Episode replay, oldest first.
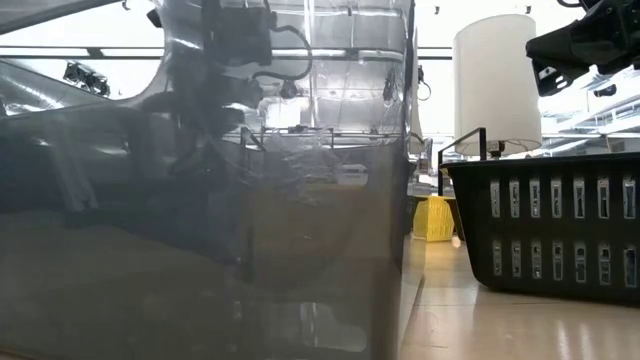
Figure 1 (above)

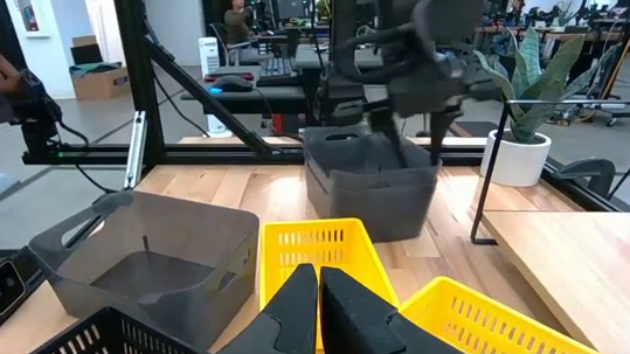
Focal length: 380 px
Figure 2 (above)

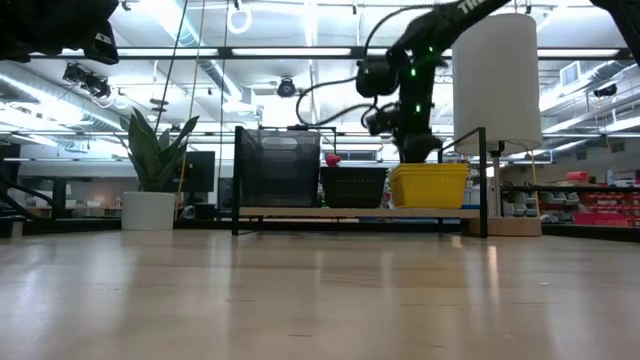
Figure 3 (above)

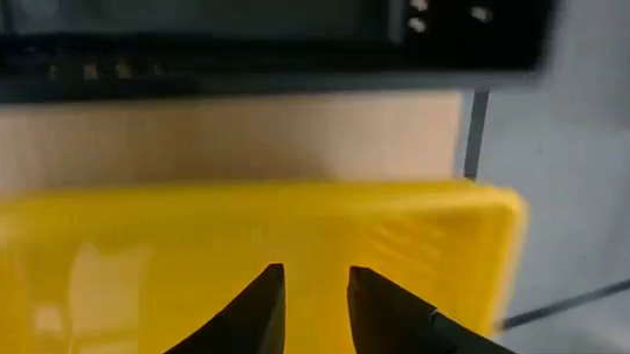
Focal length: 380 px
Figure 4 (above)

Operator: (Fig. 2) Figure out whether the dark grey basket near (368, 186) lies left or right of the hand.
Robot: Right.
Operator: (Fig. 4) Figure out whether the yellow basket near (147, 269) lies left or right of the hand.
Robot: Left.
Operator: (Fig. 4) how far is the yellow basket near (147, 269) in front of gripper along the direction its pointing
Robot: 5.9 cm.
